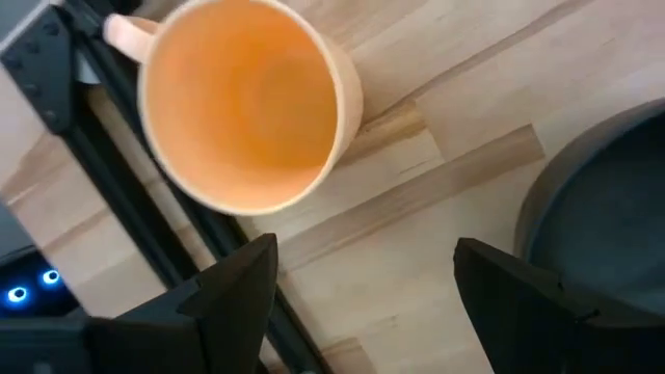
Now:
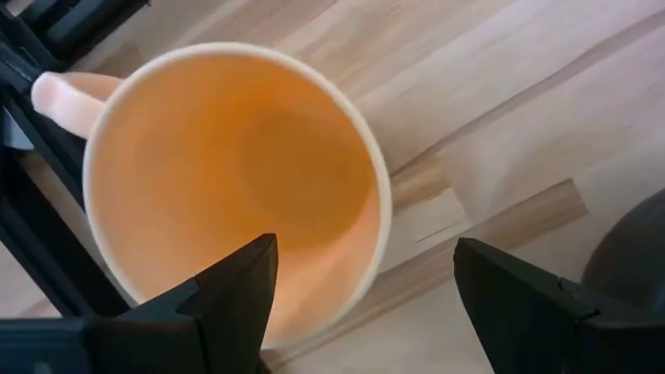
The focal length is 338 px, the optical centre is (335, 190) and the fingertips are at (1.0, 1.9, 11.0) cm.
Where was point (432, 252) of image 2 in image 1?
[411, 183]
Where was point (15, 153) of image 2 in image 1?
[83, 87]
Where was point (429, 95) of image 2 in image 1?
[412, 47]
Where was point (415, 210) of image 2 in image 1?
[397, 146]
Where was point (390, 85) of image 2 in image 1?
[379, 38]
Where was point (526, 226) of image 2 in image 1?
[490, 165]
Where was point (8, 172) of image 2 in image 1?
[79, 103]
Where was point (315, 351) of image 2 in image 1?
[312, 264]
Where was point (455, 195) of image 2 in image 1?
[431, 135]
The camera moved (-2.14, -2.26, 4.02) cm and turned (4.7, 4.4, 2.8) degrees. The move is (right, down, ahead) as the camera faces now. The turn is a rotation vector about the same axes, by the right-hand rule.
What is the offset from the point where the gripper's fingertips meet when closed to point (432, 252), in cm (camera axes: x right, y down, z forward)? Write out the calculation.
Same point in image 1: (411, 183)
Lens distortion: small
Without the rotation = (411, 183) rotated by (-4.7, -4.4, -2.8) degrees = (384, 208)
Disparity in x = 384 - 432 = -48 px
Pixels from centre = 384 - 335 = 49 px
Depth = (focal length · move right - pixels from centre · move ahead) / disparity = (338 · (-2.14) - 49 · 4.02) / (-48) = (-723.32 - 196.98) / (-48) = -920.3 / (-48) = 19.2 cm
Right of the camera = (x - centre x) · depth / focal length = (432 - 335) · 19.2 / 338 = 5.5 cm
Down from the camera = (y - centre y) · depth / focal length = (252 - 190) · 19.2 / 338 = 3.5 cm
Offset = (right, down, depth) - fingertips = (5.5, 3.5, 19.2) - (1.0, 1.9, 11.0) = (4.5, 1.6, 8.2) cm
Between the fingers? no
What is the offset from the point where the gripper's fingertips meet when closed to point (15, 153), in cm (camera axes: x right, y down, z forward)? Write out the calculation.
Same point in image 1: (83, 87)
Lens distortion: small
Without the rotation = (83, 87) rotated by (-4.7, -4.4, -2.8) degrees = (42, 125)
Disparity in y = 125 - 153 = -28 px
Pixels from centre = 125 - 190 = -65 px
Depth = (focal length · move down - pixels from centre · move ahead) / disparity = (338 · (-2.26) - (-65) · 4.02) / (-28) = (-763.88 - (-261.3)) / (-28) = -502.58 / (-28) = 17.9 cm
Right of the camera ≈ -17.2 cm
Down from the camera ≈ -2.0 cm
Offset = (right, down, depth) - fingertips = (-17.2, -2.0, 17.9) - (1.0, 1.9, 11.0) = (-18.2, -3.9, 6.9) cm
Between the fingers? no
